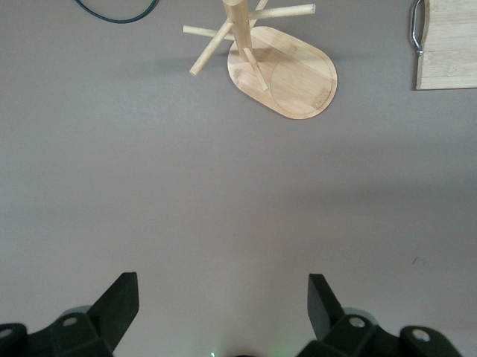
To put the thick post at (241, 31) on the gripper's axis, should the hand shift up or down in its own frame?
up
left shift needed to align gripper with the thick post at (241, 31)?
nope
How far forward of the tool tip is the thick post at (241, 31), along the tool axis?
21.9 cm
